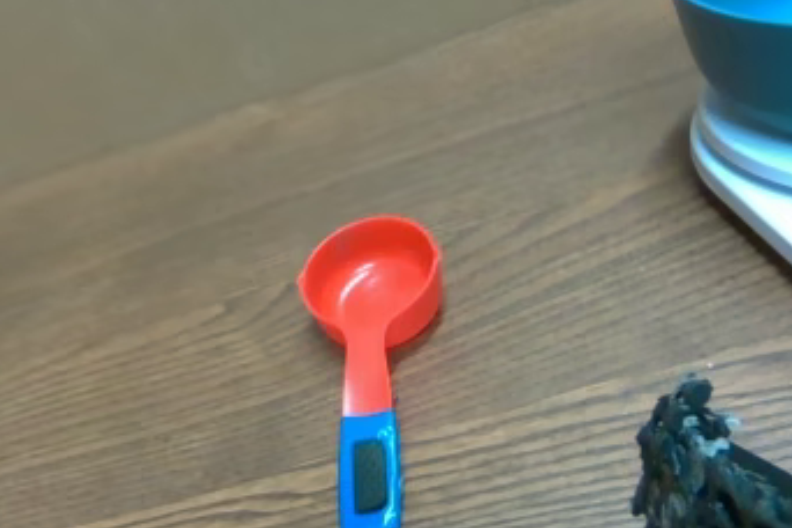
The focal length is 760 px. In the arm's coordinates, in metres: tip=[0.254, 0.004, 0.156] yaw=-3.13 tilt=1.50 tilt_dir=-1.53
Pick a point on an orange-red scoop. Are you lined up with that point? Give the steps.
Orange-red scoop: at (369, 279)
Where the gripper would land if it went straight down: below the picture
Error right in the picture ≈ -0.009 m
Error up in the picture ≈ 0.221 m
Picture right, in the arm's axes = (cos(yaw), sin(yaw)) = (cos(-3.13), sin(-3.13)) = (-1.000, -0.012)
Picture up, in the arm's axes = (-sin(yaw), cos(yaw)) = (0.012, -1.000)
Move = error right * picture right + error up * picture up = -0.009 * (-1.000, -0.012) + 0.221 * (0.012, -1.000) = (0.012, -0.221) m
Goal = tip + move = (0.254, 0.004) + (0.012, -0.221) = (0.266, -0.217) m
Distance to move = sqrt(0.012^2 + (-0.221)^2) = 0.221 m
Lined up (within 0.02 m)? 0.221 >= 0.02, so no
